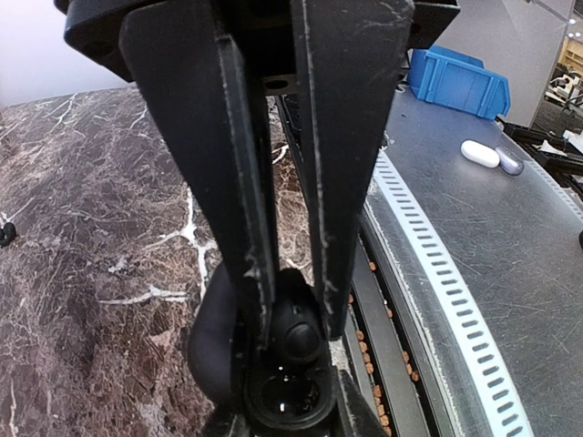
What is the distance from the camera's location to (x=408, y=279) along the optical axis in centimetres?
24.5

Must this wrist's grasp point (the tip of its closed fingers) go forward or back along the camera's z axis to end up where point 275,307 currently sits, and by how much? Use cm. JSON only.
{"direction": "back", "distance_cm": 2.1}

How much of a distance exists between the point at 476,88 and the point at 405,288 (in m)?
0.564

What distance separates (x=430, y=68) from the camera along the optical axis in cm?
54.7

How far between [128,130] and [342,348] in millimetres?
393

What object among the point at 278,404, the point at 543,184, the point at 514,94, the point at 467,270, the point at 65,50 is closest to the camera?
the point at 278,404

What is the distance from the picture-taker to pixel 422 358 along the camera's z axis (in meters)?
0.197

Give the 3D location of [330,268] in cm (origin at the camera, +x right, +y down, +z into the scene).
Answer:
(0.9, 1.0, 6.2)

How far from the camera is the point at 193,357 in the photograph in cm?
6.7

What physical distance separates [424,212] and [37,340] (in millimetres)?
376

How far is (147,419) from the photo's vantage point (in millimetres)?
150

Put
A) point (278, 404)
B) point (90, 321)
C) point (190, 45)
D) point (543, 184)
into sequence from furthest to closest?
point (543, 184) > point (90, 321) > point (278, 404) > point (190, 45)

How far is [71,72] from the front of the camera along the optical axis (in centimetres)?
54.6

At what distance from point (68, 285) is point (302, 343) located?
0.229m

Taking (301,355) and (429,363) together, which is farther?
(429,363)

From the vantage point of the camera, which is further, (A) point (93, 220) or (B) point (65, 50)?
(B) point (65, 50)

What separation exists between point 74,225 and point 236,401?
10.91 inches

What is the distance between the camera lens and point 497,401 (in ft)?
0.539

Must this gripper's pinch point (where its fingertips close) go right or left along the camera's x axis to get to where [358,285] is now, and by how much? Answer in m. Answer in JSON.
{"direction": "right", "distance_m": 0.057}

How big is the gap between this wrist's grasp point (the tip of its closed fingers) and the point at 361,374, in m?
0.117

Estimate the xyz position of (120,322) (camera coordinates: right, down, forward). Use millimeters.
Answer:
(-117, 74, 195)

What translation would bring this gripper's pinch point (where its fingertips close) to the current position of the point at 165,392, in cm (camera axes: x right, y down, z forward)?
(-7.6, 5.4, 7.2)

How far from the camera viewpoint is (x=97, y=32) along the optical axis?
0.159 feet

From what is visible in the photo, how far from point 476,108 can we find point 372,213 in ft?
1.683

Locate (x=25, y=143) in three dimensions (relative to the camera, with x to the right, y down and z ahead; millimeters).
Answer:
(-406, -120, 365)

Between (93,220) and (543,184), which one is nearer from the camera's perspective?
(93,220)

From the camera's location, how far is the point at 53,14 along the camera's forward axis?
44.5 cm
